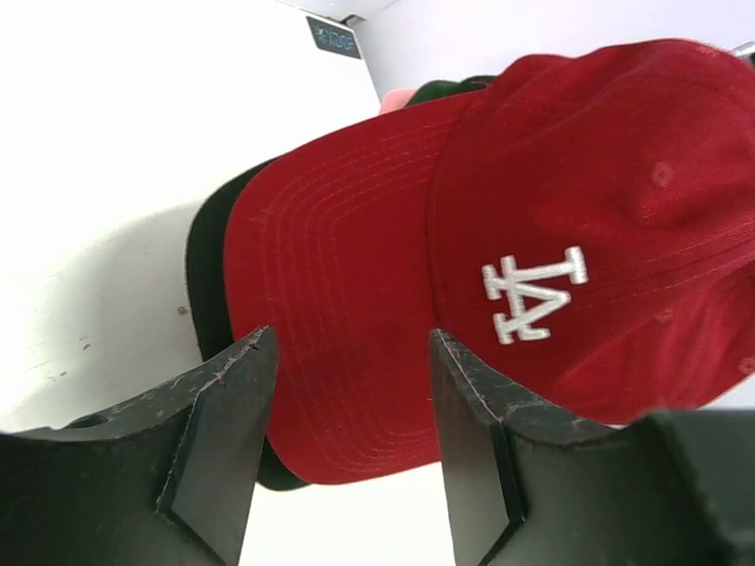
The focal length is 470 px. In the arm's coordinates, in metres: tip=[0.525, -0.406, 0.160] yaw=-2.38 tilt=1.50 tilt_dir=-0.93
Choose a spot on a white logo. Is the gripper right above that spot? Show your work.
White logo: at (512, 282)
Going straight down, the gripper lands at: (111, 403)
Gap right in the image ≈ 0.036 m
Gap up in the image ≈ 0.026 m
Image right, in the arm's axes = (cos(yaw), sin(yaw)) = (cos(-2.38), sin(-2.38)) = (-0.724, -0.690)
Image up, in the arm's axes = (-sin(yaw), cos(yaw)) = (0.690, -0.724)
Move = gap right × image right + gap up × image up = 0.036 × (-0.724, -0.690) + 0.026 × (0.690, -0.724) = (-0.008, -0.044) m
Target = tip + move = (0.525, -0.406) + (-0.008, -0.044) = (0.517, -0.450) m
Length of the move = √((-0.008)² + (-0.044)²) = 0.045 m
Lined up (within 0.02 m)? 0.045 ≥ 0.02, so no
